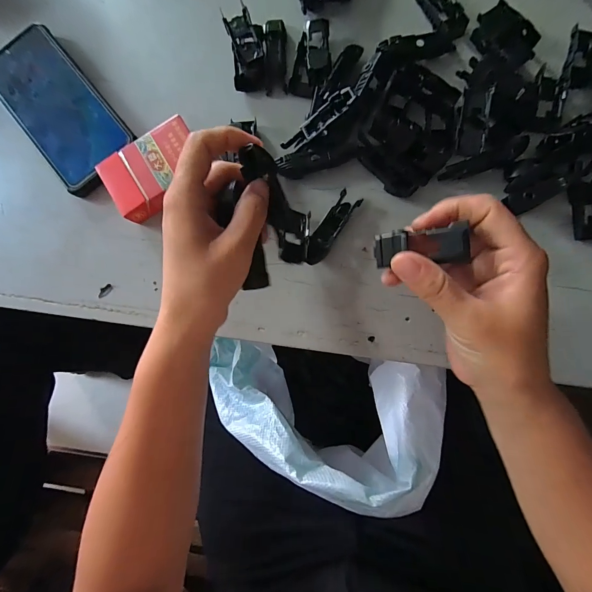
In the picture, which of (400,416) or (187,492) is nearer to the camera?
(187,492)

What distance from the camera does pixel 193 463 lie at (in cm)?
24.2

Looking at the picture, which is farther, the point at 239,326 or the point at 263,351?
the point at 263,351

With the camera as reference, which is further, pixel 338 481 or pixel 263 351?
pixel 263 351

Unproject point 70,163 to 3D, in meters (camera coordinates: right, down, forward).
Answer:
(-0.210, -0.123, 0.304)

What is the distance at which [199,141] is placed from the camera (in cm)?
19.3

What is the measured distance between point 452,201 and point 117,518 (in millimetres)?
276

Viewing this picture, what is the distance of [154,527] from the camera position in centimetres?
21.2

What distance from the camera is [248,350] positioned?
0.432m

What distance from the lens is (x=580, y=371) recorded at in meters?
0.270

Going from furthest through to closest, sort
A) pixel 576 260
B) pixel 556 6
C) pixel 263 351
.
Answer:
pixel 263 351 > pixel 556 6 > pixel 576 260

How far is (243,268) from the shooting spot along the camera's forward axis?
0.203 metres

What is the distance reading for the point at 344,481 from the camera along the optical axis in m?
0.306

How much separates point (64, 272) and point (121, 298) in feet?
0.192

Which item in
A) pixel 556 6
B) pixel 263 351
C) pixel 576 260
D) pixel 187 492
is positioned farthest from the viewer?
pixel 263 351

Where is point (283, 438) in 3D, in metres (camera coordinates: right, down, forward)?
(-0.013, 0.148, 0.339)

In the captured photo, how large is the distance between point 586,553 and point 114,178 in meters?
0.438

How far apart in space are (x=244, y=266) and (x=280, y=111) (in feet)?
0.616

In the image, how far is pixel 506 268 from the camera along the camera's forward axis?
177mm

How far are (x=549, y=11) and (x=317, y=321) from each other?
0.354 metres

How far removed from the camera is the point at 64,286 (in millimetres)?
301

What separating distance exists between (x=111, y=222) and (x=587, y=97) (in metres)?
0.440

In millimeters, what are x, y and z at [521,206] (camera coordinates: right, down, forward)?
(180, -71, 261)
